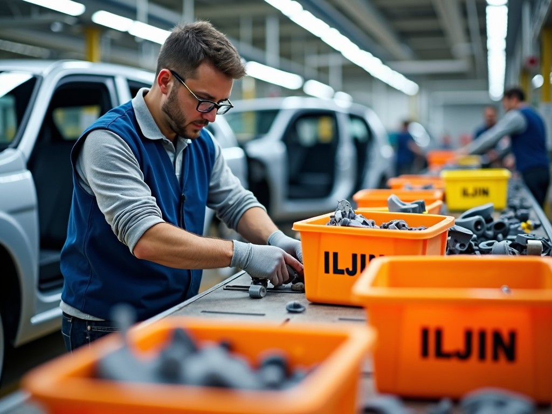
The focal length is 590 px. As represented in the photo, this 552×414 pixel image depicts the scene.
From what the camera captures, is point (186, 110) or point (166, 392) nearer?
point (166, 392)

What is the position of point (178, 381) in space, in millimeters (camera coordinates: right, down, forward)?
(-127, 228, 771)

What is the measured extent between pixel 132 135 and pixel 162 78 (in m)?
0.22

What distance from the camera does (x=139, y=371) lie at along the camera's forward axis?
782 mm

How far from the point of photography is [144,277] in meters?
1.93

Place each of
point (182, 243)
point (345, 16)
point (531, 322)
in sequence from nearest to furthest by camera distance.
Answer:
point (531, 322) < point (182, 243) < point (345, 16)

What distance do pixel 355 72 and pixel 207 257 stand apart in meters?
24.6

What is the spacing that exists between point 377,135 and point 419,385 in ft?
24.9

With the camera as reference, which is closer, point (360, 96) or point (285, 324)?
point (285, 324)

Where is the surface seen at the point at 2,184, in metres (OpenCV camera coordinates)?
(-1.27, -0.11, 2.75)

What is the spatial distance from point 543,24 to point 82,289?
7439 mm

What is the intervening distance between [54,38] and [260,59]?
559cm

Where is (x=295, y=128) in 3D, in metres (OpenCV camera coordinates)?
(0.27, -1.12, 8.35)

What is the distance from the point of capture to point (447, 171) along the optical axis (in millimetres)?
3670

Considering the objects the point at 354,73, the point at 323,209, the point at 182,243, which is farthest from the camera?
the point at 354,73

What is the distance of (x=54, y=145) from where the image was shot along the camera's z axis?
3770 mm

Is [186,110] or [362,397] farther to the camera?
[186,110]

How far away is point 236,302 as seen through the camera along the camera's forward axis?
1697mm

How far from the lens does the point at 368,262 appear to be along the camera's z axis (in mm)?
1573

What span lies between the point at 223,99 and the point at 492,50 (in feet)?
44.4

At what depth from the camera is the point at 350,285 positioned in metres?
1.60

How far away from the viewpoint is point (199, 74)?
6.33ft

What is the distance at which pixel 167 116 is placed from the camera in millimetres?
1972
